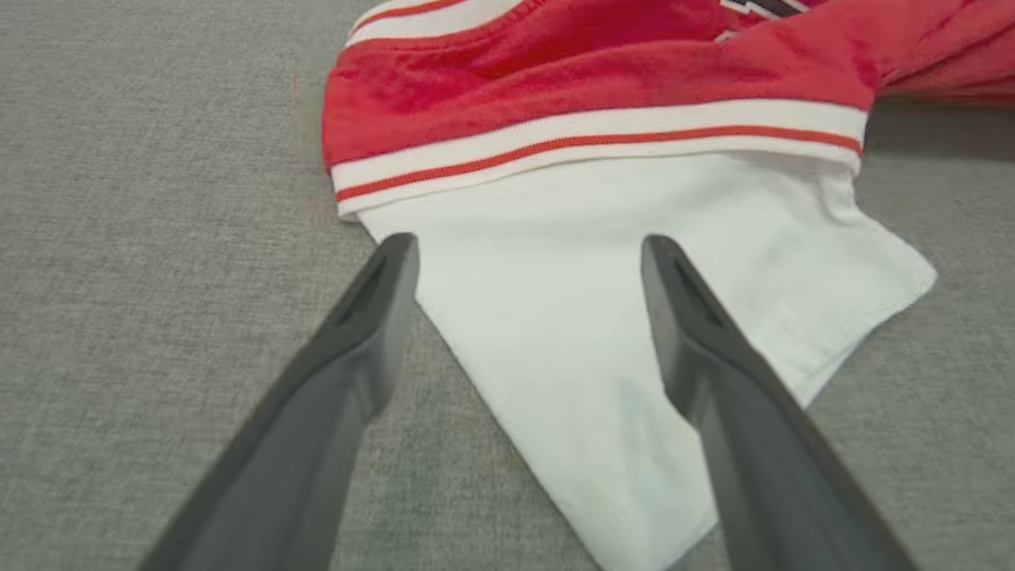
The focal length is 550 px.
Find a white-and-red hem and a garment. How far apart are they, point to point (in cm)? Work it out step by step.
White-and-red hem: pixel (768, 125), depth ≈ 16.4 cm
Garment: pixel (606, 89), depth ≈ 17.5 cm
Difference in the image plane ≈ 4.8 cm
Depth difference = 17.5 − 16.4 = 1.1 cm
Distance = √(difference in the image plane² + depth difference²) = √(4.8² + 1.1²) = 4.9 cm
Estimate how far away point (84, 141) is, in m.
0.176
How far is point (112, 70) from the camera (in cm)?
20.2
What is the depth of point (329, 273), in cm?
15.2
